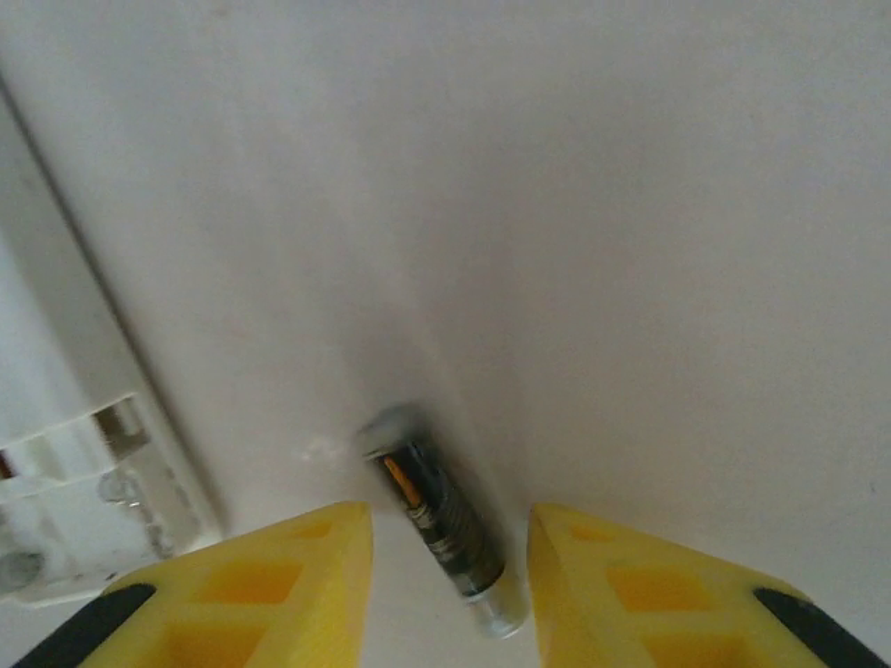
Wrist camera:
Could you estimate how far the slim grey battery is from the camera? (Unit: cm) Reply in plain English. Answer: The camera depth at the slim grey battery is 9 centimeters.
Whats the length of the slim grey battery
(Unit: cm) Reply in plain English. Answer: From one end to the other, the slim grey battery is roughly 5 centimeters.
